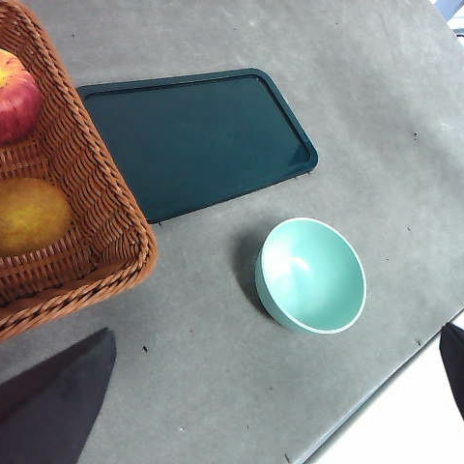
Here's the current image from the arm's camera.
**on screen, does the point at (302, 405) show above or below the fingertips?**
below

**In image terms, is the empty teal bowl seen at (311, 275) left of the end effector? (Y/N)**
N

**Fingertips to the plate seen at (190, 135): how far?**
16.1 inches

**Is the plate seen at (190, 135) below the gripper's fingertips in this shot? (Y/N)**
N

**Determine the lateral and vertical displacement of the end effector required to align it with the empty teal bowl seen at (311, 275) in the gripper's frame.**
1.3 inches right, 5.6 inches down

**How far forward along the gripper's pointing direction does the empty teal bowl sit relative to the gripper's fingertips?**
13.1 inches

